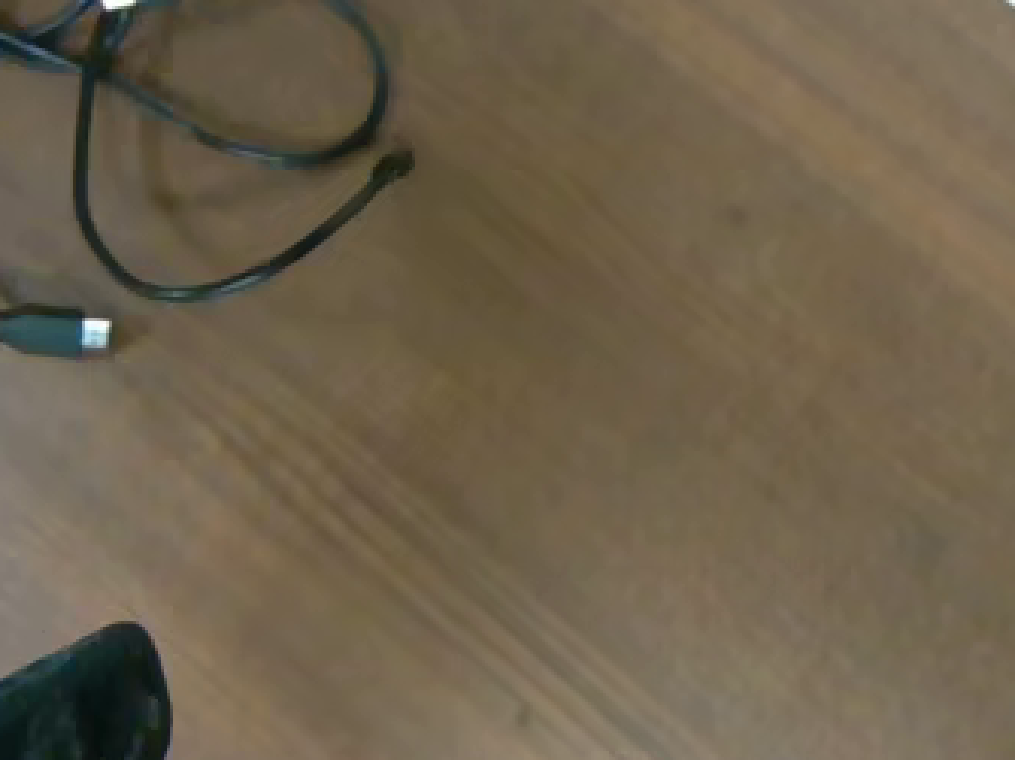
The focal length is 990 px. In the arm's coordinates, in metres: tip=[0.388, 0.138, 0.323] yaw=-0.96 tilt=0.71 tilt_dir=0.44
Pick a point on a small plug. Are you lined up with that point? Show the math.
Small plug: at (46, 331)
Where the gripper would land if lowered straight down: (534, 612)
Offset right in the image ≈ -0.208 m
Offset up in the image ≈ 0.110 m
Image right, in the arm's axes = (cos(yaw), sin(yaw)) = (cos(-0.96), sin(-0.96)) = (0.574, -0.819)
Image up, in the arm's axes = (-sin(yaw), cos(yaw)) = (0.819, 0.574)
Move = offset right × image right + offset up × image up = -0.208 × (0.574, -0.819) + 0.110 × (0.819, 0.574) = (-0.029, 0.233) m
Target = tip + move = (0.388, 0.138) + (-0.029, 0.233) = (0.359, 0.371) m
Distance to move = √((-0.029)² + 0.233²) = 0.235 m
Lined up (within 0.02 m)? 0.235 ≥ 0.02, so no
